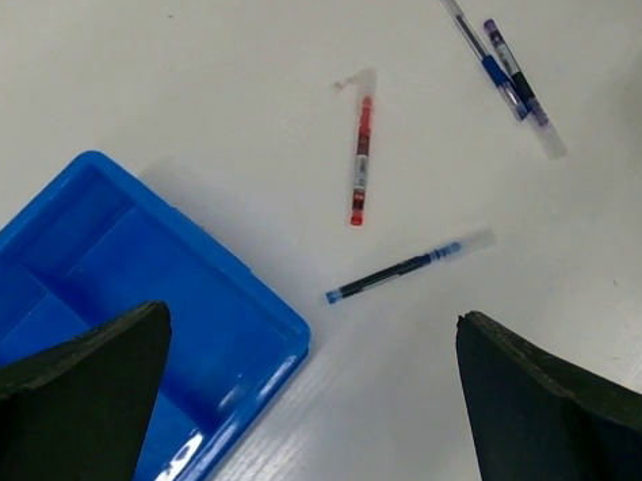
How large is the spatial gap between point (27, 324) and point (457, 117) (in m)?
0.381

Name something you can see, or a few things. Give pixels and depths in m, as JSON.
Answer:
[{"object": "red pen", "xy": [362, 161], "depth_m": 0.437}, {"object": "blue pen", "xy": [407, 266], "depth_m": 0.411}]

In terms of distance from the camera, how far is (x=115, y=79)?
470 mm

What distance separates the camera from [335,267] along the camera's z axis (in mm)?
416

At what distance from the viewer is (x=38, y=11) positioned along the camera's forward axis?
1.615ft

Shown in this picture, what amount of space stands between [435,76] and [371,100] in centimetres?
6.1

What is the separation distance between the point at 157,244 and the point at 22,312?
11.1 centimetres

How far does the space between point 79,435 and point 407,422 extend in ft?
1.035

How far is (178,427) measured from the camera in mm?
376

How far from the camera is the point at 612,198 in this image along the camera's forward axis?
430mm

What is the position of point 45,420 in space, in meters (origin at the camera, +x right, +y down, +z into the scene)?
(-0.046, 0.030, 0.088)

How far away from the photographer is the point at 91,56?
0.477 m

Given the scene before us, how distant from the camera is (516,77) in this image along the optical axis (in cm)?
45.8

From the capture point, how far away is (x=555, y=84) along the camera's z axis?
46.3 cm

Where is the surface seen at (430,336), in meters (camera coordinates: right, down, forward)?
(0.082, 0.073, 0.399)

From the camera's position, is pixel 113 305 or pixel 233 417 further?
pixel 113 305

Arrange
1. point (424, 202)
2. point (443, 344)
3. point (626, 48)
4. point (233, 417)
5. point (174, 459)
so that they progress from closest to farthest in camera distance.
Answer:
point (233, 417), point (174, 459), point (443, 344), point (424, 202), point (626, 48)

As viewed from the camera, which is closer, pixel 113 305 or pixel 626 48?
pixel 113 305
